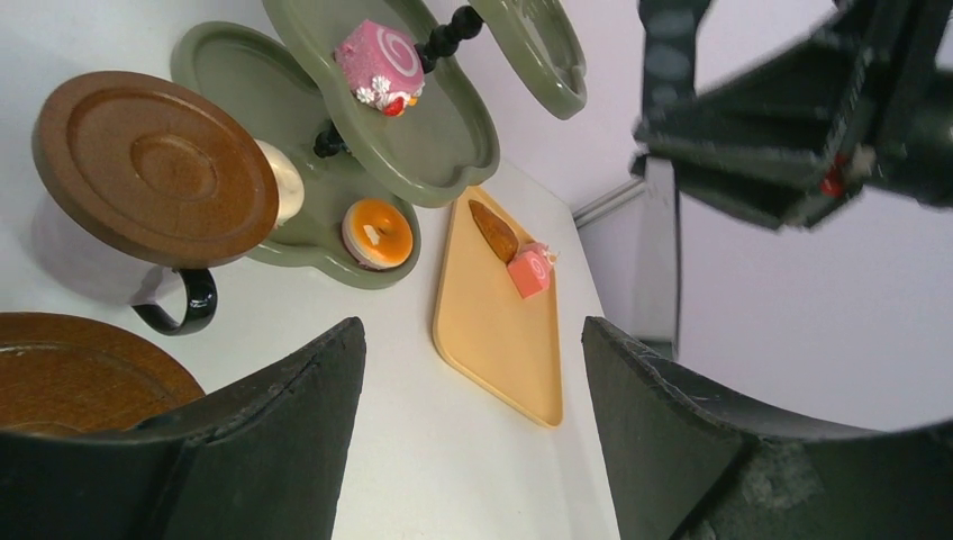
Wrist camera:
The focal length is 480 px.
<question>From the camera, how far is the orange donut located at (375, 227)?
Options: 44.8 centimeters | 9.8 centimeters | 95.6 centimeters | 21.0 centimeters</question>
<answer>44.8 centimeters</answer>
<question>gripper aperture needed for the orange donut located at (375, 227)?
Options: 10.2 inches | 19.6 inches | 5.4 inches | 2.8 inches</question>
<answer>2.8 inches</answer>
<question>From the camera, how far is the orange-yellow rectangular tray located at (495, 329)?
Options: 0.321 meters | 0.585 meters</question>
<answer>0.585 meters</answer>
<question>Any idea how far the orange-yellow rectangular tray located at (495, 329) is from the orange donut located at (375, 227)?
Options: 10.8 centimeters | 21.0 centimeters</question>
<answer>21.0 centimeters</answer>
